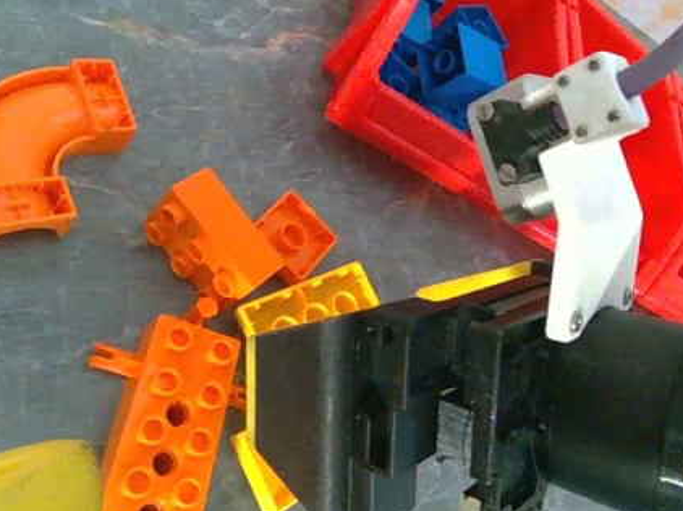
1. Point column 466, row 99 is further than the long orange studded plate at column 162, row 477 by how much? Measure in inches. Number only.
5.5
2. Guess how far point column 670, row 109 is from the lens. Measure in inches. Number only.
16.8
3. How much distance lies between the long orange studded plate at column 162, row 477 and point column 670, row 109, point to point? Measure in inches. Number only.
15.9
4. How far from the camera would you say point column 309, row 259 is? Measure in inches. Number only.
11.3
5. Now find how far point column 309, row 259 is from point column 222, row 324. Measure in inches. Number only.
1.9
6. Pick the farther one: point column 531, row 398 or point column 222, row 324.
point column 222, row 324
